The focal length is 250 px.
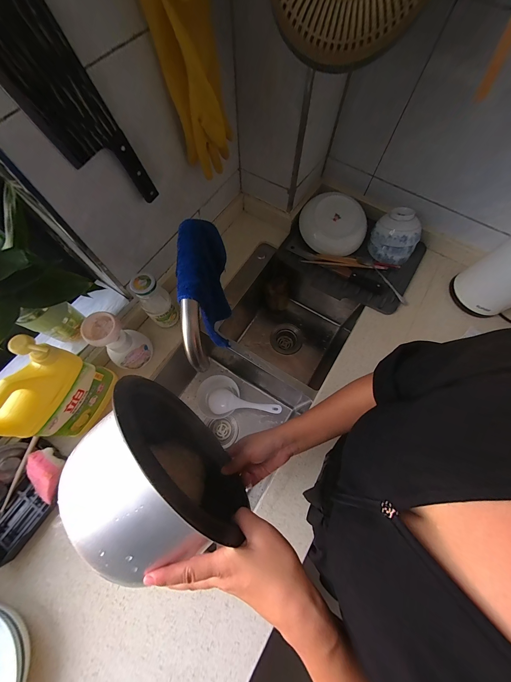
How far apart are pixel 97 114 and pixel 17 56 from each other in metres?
0.09

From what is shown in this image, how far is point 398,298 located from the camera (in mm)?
676

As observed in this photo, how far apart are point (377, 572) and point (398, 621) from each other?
2.8cm

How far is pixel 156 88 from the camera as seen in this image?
396mm

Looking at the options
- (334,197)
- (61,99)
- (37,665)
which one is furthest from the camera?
(334,197)

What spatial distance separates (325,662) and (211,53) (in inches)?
29.96

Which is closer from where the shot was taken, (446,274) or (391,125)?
(391,125)

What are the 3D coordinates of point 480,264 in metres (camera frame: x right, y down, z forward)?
(0.596, -0.201, 0.661)

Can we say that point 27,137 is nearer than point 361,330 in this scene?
Yes

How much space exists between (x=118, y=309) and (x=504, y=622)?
0.67 meters

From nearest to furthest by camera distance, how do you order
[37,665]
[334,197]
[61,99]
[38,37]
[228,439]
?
[38,37] < [61,99] < [37,665] < [334,197] < [228,439]

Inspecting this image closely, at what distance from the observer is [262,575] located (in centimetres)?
23.0

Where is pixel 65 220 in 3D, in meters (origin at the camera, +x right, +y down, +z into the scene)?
(-0.287, -0.182, 0.378)

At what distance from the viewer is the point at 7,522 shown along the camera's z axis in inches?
19.28

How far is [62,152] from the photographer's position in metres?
0.33

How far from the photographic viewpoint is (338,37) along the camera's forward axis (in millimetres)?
275

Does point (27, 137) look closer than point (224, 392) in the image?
Yes

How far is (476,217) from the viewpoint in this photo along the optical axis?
627 millimetres

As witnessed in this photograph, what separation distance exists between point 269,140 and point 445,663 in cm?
81.8

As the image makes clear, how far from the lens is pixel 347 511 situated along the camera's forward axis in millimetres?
251

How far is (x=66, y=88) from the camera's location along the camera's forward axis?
0.29 metres

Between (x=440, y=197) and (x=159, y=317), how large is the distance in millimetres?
764

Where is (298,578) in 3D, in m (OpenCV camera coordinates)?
(0.040, 0.224, 0.236)
